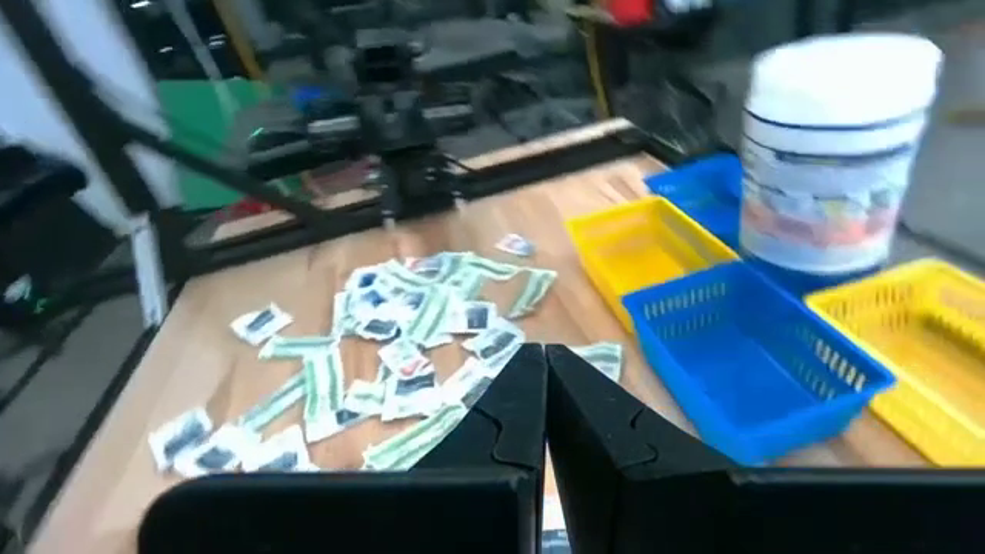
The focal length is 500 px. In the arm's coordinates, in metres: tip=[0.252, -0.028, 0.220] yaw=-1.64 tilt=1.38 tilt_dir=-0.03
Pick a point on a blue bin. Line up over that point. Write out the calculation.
Blue bin: pixel (771, 382)
Going straight down, the gripper lands: below the picture
Error right in the picture ≈ 0.146 m
Error up in the picture ≈ 0.194 m
Picture right, in the arm's axes = (cos(yaw), sin(yaw)) = (cos(-1.64), sin(-1.64)) = (-0.069, -0.998)
Picture up, in the arm's axes = (-sin(yaw), cos(yaw)) = (0.998, -0.069)
Move = error right · picture right + error up · picture up = 0.146 · (-0.069, -0.998) + 0.194 · (0.998, -0.069) = (0.184, -0.159) m
New position = tip + move = (0.252, -0.028) + (0.184, -0.159) = (0.436, -0.187) m
Distance to move = √(0.184² + (-0.159)²) = 0.243 m
Already lined up (within 0.02 m)? 0.243 ≥ 0.02, so no
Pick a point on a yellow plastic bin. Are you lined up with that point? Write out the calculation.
Yellow plastic bin: pixel (908, 313)
Going straight down, the gripper lands: below the picture
Error right in the picture ≈ 0.267 m
Error up in the picture ≈ 0.231 m
Picture right, in the arm's axes = (cos(yaw), sin(yaw)) = (cos(-1.64), sin(-1.64)) = (-0.069, -0.998)
Picture up, in the arm's axes = (-sin(yaw), cos(yaw)) = (0.998, -0.069)
Move = error right · picture right + error up · picture up = 0.267 · (-0.069, -0.998) + 0.231 · (0.998, -0.069) = (0.212, -0.282) m
New position = tip + move = (0.252, -0.028) + (0.212, -0.282) = (0.464, -0.310) m
Distance to move = √(0.212² + (-0.282)²) = 0.353 m
Lined up (within 0.02 m)? 0.353 ≥ 0.02, so no
